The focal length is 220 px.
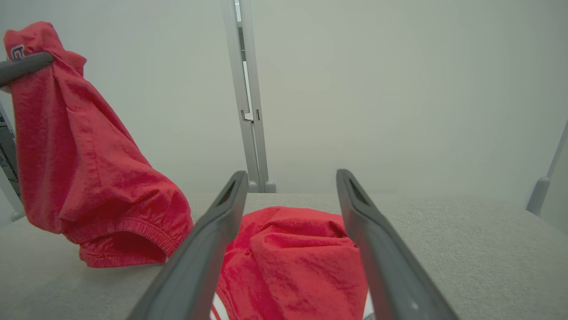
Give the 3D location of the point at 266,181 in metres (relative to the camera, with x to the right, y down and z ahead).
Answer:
(-0.063, 0.082, 0.811)

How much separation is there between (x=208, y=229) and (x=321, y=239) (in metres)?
0.168

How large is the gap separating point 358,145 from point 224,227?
0.696 metres

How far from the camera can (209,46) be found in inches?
26.03

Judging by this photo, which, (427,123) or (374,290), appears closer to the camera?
(374,290)

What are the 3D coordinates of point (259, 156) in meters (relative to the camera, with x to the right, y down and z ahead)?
(-0.082, -0.011, 0.776)

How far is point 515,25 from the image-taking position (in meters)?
0.545

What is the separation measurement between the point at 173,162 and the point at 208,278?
859 mm

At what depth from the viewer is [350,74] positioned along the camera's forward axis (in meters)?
0.643

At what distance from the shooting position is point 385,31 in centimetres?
59.3

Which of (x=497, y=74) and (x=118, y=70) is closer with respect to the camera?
(x=497, y=74)

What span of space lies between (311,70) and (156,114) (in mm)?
550

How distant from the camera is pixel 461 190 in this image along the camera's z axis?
0.727 metres

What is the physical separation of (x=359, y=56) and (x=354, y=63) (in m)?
0.023

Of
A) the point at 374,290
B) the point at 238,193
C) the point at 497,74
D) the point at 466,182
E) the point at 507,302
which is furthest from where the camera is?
the point at 466,182

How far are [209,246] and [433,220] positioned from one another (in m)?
0.390

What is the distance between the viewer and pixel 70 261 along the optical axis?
0.310 meters

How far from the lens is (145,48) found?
2.243ft

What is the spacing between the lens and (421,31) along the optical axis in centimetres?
58.2

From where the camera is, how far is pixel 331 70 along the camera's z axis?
64.6 cm

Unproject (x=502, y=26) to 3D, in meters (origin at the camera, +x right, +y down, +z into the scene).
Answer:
(0.593, -0.359, 0.550)

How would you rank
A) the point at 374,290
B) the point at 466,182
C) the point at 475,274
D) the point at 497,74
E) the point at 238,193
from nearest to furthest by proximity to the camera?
1. the point at 374,290
2. the point at 238,193
3. the point at 475,274
4. the point at 497,74
5. the point at 466,182

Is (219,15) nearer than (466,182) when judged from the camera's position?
Yes
